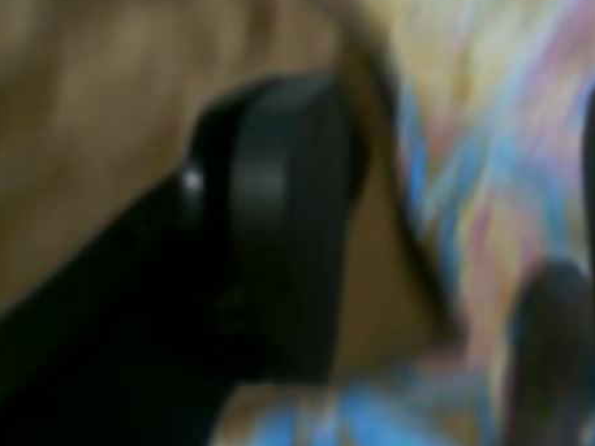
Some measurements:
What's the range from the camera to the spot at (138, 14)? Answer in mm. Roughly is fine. Relative to the camera, the spot at (138, 14) sits at a depth of 277 millimetres.
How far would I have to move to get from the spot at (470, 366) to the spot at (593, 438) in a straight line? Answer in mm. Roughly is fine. The spot at (470, 366) and the spot at (593, 438) sit about 39 millimetres from each other.
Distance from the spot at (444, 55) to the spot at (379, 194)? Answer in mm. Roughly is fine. The spot at (379, 194) and the spot at (444, 55) sit about 55 millimetres from each other.
